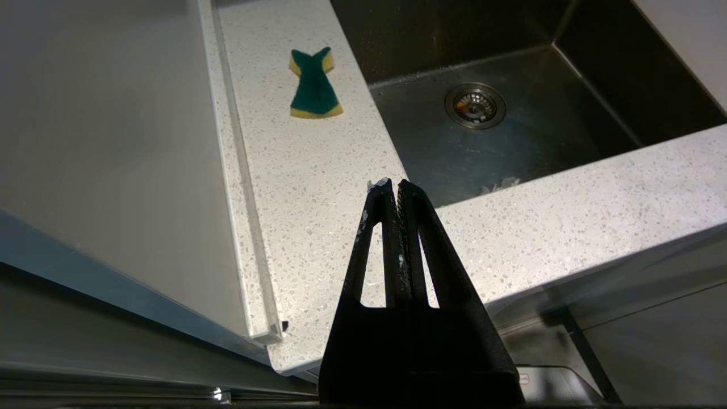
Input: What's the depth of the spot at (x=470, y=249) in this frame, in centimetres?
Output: Estimated at 28.5 cm.
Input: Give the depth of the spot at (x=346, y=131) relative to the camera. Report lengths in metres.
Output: It's roughly 0.339 m from the lens.
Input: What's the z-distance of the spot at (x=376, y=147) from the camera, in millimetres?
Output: Roughly 332 mm.
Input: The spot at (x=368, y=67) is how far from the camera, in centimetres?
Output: 67.2 cm or so.
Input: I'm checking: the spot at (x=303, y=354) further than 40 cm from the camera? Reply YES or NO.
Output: NO
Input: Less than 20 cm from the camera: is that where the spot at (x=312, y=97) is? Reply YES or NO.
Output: NO
